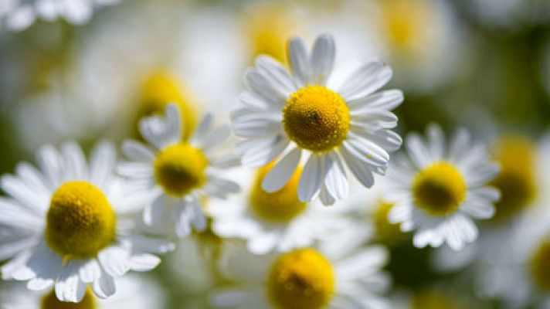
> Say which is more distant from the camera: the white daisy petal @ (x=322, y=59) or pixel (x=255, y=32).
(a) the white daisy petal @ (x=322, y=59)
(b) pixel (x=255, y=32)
b
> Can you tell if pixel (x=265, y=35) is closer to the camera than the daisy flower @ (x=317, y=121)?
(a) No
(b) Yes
a
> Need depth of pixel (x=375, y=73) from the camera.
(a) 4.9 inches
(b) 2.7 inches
a
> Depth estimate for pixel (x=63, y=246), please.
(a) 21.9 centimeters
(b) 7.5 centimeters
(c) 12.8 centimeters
c
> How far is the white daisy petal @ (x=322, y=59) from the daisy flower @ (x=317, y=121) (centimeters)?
0.9 centimeters
